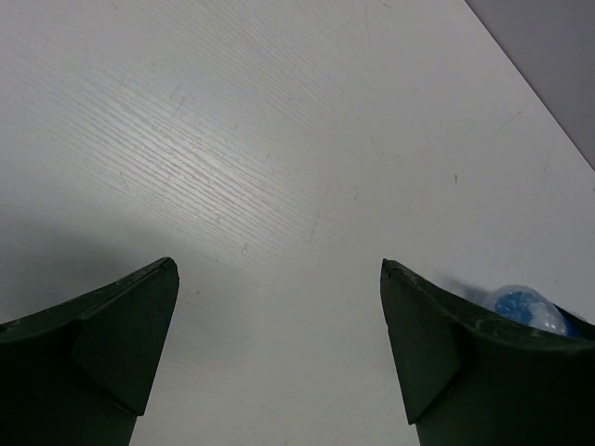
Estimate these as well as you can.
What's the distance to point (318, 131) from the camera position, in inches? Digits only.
12.9
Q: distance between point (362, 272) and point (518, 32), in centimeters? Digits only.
32.3
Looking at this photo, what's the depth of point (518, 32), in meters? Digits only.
0.403
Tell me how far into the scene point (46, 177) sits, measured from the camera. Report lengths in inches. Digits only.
9.5
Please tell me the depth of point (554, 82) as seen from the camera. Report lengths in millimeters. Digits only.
439
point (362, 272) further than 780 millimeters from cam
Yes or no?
No.
